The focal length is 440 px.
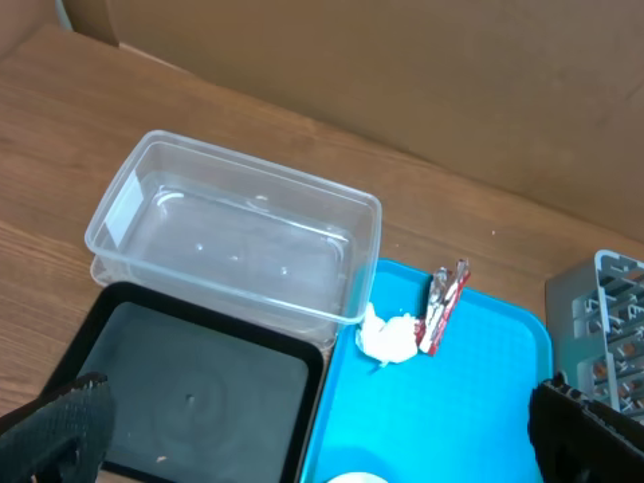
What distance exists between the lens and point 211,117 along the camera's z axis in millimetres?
716

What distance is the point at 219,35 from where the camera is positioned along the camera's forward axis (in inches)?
26.94

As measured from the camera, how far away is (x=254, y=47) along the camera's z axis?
686 millimetres

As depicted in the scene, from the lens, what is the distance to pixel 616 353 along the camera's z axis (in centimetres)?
64.4

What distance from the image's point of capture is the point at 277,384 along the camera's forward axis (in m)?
0.519

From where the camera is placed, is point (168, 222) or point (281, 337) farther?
point (168, 222)

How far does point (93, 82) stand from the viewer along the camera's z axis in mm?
697

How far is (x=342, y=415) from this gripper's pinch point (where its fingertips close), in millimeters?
462

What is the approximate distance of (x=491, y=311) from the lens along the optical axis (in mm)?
642

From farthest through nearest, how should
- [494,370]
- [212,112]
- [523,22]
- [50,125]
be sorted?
1. [212,112]
2. [50,125]
3. [494,370]
4. [523,22]

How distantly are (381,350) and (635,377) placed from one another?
1.285 feet

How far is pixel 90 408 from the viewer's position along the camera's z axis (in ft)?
0.281

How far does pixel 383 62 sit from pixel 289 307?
403 mm

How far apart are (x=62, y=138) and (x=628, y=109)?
807 millimetres

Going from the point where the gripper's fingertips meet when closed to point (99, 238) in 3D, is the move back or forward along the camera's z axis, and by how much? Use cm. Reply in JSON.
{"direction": "forward", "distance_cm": 38.0}

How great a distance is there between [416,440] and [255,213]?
1.206 ft

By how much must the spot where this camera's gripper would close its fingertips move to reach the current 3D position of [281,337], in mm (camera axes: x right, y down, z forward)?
(-49, 82, 431)

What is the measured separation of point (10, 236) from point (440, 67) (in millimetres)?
617

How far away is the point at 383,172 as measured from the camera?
2.437ft

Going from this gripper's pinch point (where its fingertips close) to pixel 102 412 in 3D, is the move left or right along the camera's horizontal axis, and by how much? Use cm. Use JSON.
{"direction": "left", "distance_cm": 4.6}

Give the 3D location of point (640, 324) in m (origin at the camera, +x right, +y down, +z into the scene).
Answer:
(0.496, 0.129, 0.669)

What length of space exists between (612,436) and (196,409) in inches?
19.01

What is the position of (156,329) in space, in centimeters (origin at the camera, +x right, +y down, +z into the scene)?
(-19.8, 10.5, 51.9)

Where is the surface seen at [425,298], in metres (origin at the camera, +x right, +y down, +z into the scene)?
(0.150, 0.082, 0.629)

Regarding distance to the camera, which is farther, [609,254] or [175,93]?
[175,93]

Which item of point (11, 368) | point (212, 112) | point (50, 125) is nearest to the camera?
point (11, 368)

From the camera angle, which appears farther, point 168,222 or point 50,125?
point 50,125
